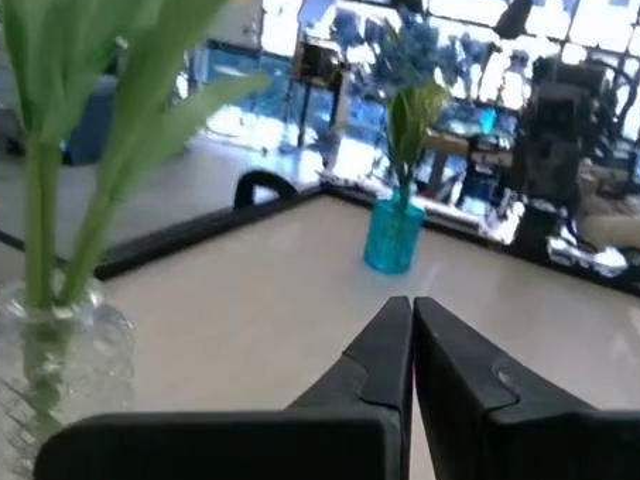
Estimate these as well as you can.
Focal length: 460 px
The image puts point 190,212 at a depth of 117.2 inches.
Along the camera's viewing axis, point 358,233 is 26.8 inches out.
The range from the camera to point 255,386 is 13.8 inches.
